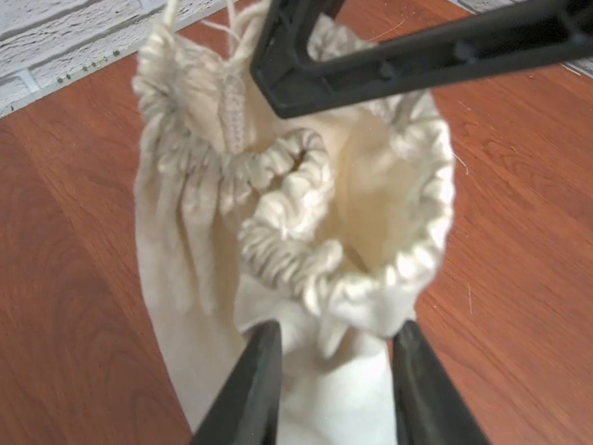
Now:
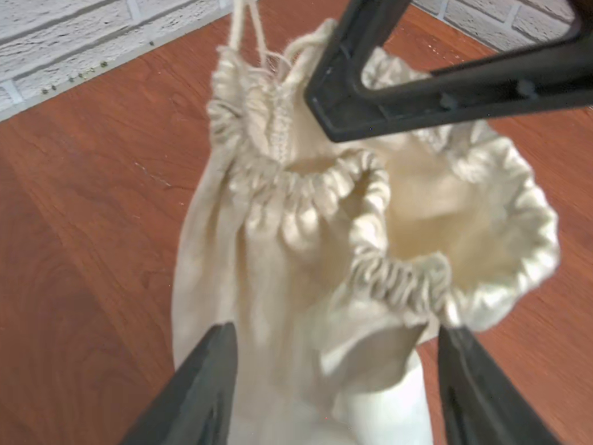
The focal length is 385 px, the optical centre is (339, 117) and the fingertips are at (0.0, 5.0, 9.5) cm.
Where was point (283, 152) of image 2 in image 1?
[239, 133]
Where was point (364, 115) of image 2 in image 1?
[308, 89]
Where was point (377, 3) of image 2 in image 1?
out of view
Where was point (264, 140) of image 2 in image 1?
[216, 120]
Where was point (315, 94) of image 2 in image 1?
[260, 69]
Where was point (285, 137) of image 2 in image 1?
[240, 116]
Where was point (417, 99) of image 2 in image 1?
[357, 69]
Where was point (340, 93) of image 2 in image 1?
[284, 66]
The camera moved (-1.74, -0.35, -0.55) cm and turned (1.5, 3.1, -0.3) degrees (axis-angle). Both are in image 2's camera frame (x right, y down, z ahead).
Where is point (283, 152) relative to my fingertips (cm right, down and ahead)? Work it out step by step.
Same point in image 1: (239, 133)
Lens distortion: small
With the camera's turn undone = (239, 133) rotated by (-1.5, -3.1, 0.3) degrees = (216, 143)
Parallax in x = 216 − 283 = -67 px
Pixels from centre = 216 − 339 = -123 px
Depth = (focal length × move right − pixels from centre × move ahead) ÷ parallax = (385 × (-1.74) − (-123) × (-0.55)) ÷ (-67) = (-669.9 − 67.65) ÷ (-67) = -737.55 ÷ (-67) = 11.0 cm
Right of the camera = (x − centre x) × depth ÷ focal length = (283 − 339) × 11.0 ÷ 385 = -1.6 cm
Down from the camera = (y − centre y) × depth ÷ focal length = (152 − 117) × 11.0 ÷ 385 = 1.0 cm
From the fingertips = (right, down, depth) − fingertips = (-1.6, 1.0, 11.0) − (0.0, 5.0, 9.5) = (-1.6, -4.0, 1.5) cm
Between the fingers? no
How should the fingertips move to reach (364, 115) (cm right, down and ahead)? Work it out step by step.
Same point in image 1: (308, 89)
Lens distortion: small
With the camera's turn undone = (308, 89) rotated by (-1.5, -3.1, 0.3) degrees = (287, 99)
Parallax in x = 287 − 364 = -77 px
Pixels from centre = 287 − 339 = -52 px
Depth = (focal length × move right − pixels from centre × move ahead) ÷ parallax = (385 × (-1.74) − (-52) × (-0.55)) ÷ (-77) = (-669.9 − 28.6) ÷ (-77) = -698.5 ÷ (-77) = 9.1 cm
Right of the camera = (x − centre x) × depth ÷ focal length = (364 − 339) × 9.1 ÷ 385 = 0.6 cm
Down from the camera = (y − centre y) × depth ÷ focal length = (115 − 117) × 9.1 ÷ 385 = 0.0 cm
From the fingertips = (right, down, depth) − fingertips = (0.6, 0.0, 9.1) − (0.0, 5.0, 9.5) = (0.6, -5.0, -0.4) cm
Between the fingers? no
